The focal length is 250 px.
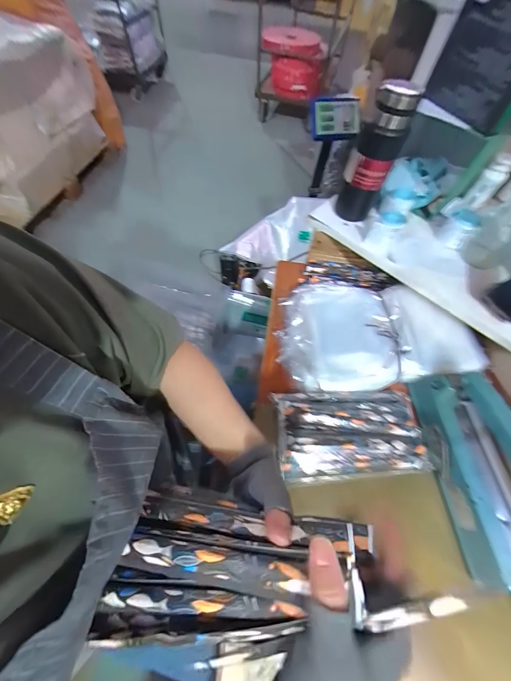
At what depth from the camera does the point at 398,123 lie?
1.361 ft

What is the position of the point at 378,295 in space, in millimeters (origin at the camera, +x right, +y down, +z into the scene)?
(262, -97, 542)

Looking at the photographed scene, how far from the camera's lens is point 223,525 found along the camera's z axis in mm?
221

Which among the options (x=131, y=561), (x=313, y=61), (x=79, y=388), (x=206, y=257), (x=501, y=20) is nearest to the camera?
(x=79, y=388)

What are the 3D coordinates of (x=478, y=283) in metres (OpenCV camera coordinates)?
(0.440, -0.112, 0.500)

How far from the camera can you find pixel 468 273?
515 mm

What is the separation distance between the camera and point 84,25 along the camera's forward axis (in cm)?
166.2

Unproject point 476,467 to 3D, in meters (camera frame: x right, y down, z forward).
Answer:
(0.339, 0.195, 0.390)

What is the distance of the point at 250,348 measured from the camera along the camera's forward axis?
3.288 ft

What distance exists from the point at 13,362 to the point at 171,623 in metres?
0.226

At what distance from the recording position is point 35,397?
16.6 cm

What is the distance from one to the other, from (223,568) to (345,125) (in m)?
1.597

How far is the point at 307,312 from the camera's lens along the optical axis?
51.9 cm

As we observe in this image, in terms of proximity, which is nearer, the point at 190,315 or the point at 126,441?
the point at 126,441

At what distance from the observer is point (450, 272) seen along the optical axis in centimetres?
51.9

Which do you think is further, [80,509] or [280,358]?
[280,358]

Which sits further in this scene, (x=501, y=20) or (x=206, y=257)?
(x=206, y=257)

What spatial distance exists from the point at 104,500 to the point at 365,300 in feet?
1.708

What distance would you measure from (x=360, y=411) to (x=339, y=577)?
12.47 inches

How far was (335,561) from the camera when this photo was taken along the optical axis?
6.58 inches

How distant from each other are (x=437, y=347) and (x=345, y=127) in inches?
46.98

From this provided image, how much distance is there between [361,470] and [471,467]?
16.0 centimetres

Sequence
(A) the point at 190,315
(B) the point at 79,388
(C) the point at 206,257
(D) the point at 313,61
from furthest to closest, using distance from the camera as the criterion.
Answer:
(D) the point at 313,61, (C) the point at 206,257, (A) the point at 190,315, (B) the point at 79,388
